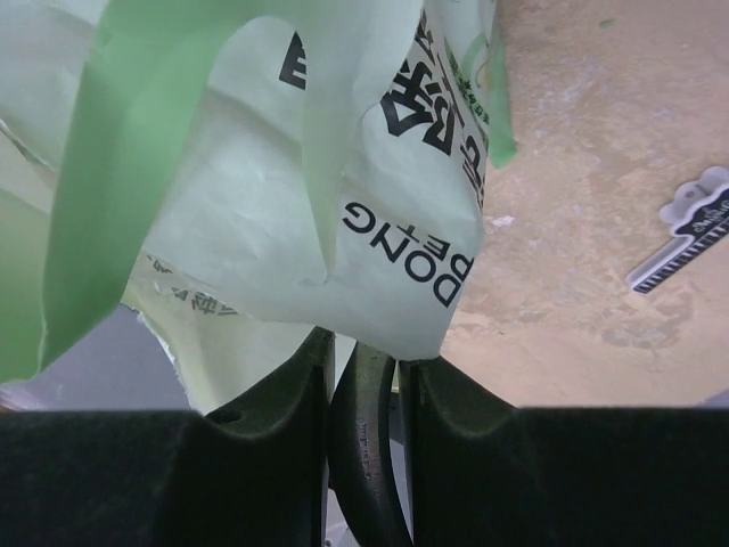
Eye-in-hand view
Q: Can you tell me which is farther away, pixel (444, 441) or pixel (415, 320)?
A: pixel (415, 320)
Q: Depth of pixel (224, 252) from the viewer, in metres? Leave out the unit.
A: 0.100
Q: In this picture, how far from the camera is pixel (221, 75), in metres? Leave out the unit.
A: 0.103
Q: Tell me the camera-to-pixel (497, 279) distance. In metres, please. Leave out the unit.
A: 0.374
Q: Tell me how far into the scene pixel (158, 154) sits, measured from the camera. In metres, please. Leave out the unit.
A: 0.100
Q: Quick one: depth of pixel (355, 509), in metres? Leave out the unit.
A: 0.100
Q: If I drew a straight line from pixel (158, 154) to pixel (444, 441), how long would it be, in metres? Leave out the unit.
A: 0.086
